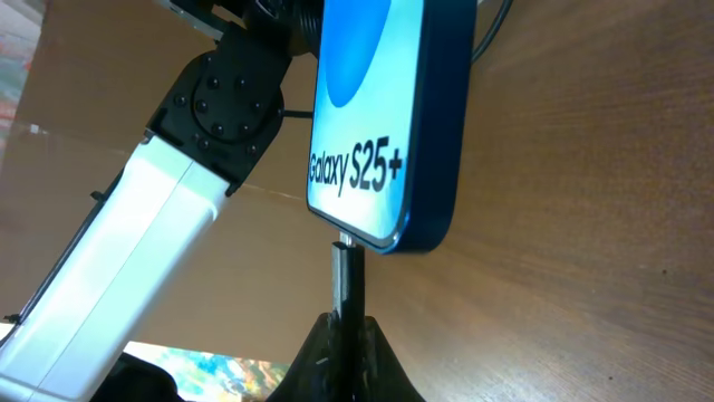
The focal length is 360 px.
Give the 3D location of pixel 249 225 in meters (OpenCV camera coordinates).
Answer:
(-0.251, 0.061, 0.871)

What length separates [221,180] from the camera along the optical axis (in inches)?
8.34

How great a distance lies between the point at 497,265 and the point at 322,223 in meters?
0.54

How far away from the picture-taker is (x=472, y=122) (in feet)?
1.83

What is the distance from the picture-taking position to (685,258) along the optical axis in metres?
0.25

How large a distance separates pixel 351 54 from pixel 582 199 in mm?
338

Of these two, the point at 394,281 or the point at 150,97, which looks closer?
the point at 394,281

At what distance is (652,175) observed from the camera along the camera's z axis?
0.29m

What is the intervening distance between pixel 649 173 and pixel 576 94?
0.416ft

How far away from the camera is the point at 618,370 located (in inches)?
10.82

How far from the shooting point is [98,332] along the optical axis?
212 millimetres

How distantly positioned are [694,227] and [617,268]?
6.1 centimetres

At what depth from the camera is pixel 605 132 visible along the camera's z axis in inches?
13.25

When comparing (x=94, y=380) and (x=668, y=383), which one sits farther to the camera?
(x=668, y=383)

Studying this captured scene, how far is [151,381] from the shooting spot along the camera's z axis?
0.28 meters

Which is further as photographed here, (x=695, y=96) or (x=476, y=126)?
(x=476, y=126)

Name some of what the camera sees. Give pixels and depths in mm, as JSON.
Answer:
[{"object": "phone", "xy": [384, 123], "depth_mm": 61}, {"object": "charger", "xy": [347, 278], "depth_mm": 88}]

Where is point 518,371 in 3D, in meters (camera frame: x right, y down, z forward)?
(0.166, 0.173, 0.363)
